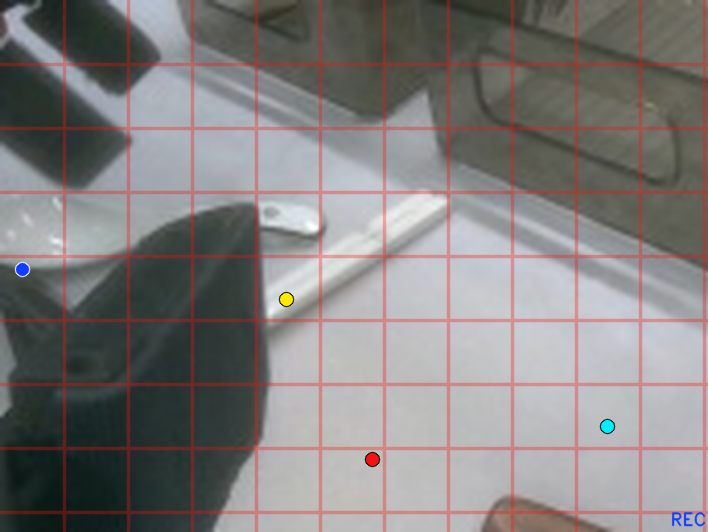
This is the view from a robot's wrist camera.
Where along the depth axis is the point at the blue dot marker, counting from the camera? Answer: 14.3 inches.
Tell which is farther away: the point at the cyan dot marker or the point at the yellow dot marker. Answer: The point at the yellow dot marker.
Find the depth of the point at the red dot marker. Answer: 10.7 inches.
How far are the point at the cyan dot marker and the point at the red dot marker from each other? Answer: 2.7 inches.
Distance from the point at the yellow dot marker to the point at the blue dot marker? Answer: 4.4 inches.
